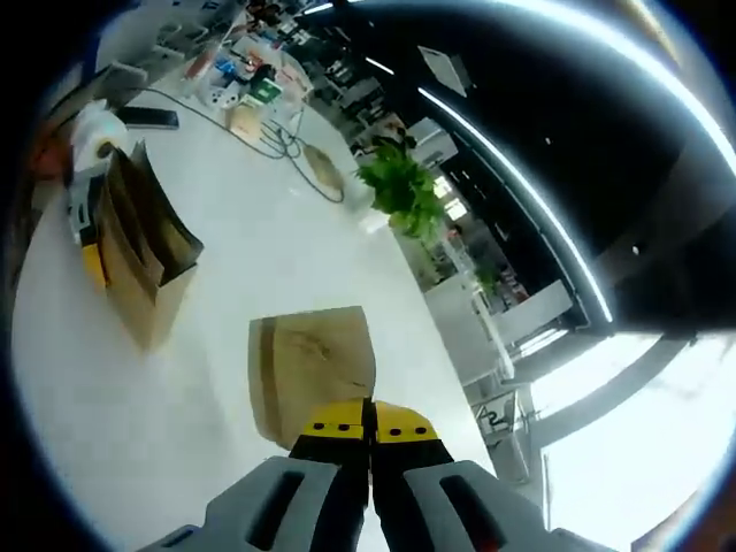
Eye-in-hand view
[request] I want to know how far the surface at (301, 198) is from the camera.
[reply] 62.8 cm
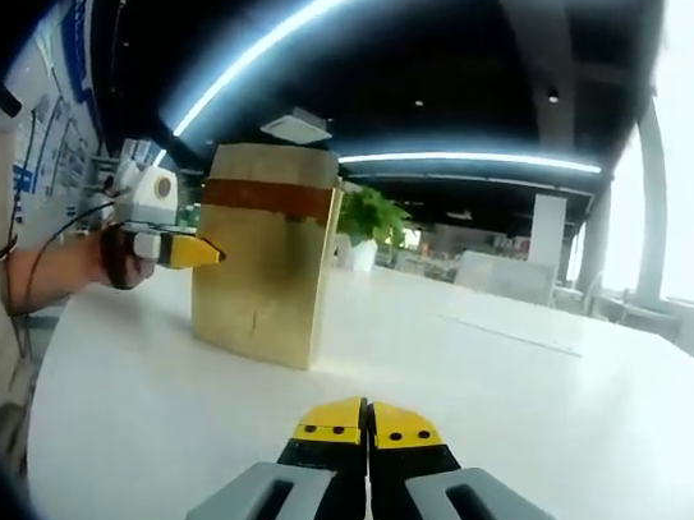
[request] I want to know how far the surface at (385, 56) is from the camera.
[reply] 227.0 cm
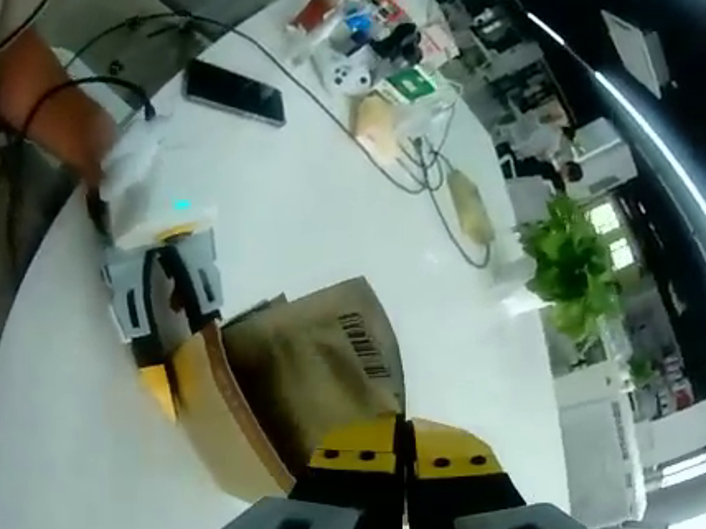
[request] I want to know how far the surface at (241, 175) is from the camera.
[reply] 39.7 cm
